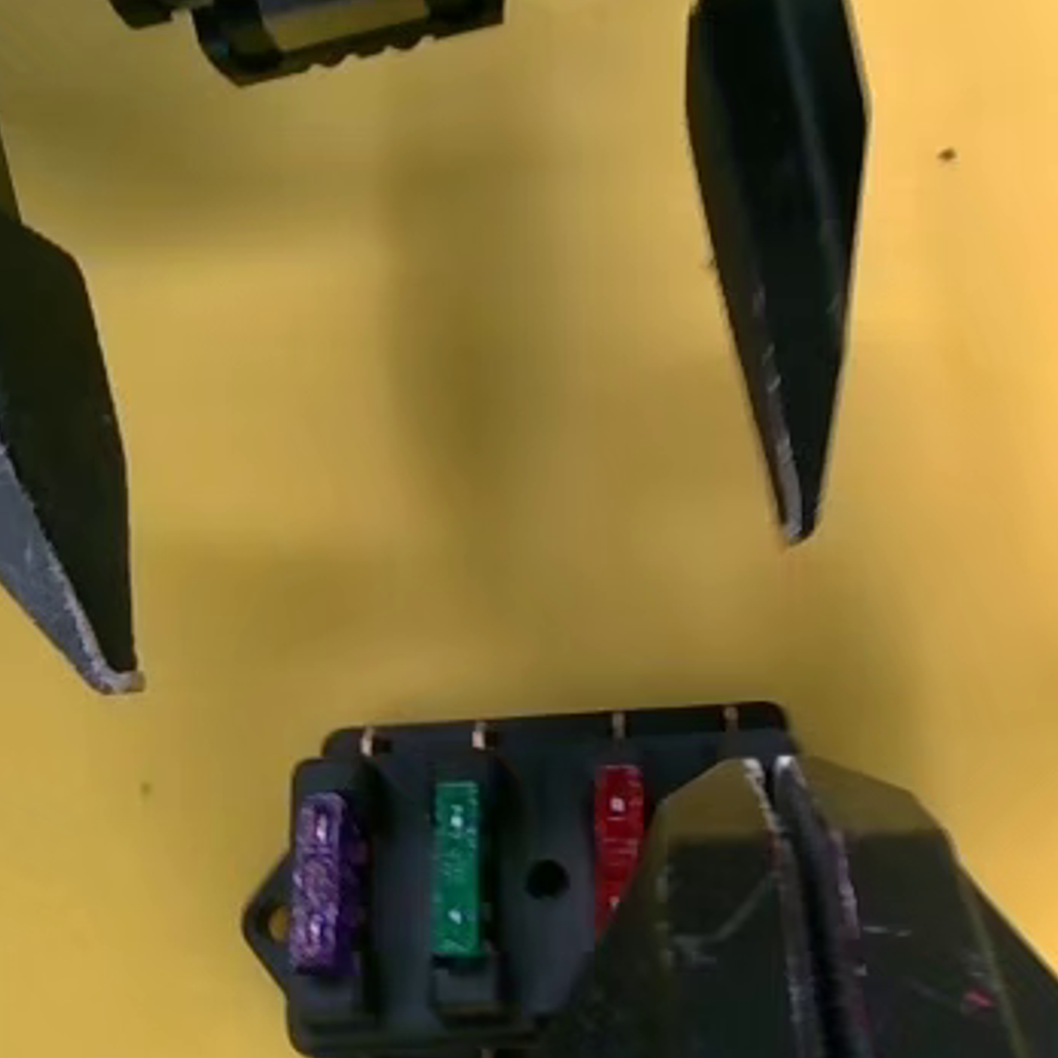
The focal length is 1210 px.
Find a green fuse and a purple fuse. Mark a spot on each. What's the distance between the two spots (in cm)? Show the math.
Green fuse: at (455, 876), depth ≈ 14.3 cm
Purple fuse: at (333, 852), depth ≈ 14.3 cm
Difference across the image ≈ 1.5 cm
Depth difference = 14.3 − 14.3 = 0.0 cm
Distance = √(difference across the image² + depth difference²) = √(1.5² + 0.0²) = 1.5 cm
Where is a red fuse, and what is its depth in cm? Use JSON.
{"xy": [617, 782], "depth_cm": 14.8}
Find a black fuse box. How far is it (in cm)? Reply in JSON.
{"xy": [428, 1013], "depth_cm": 14.3}
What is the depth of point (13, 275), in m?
0.12
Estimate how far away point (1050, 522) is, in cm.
17.6
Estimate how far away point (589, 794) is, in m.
0.15
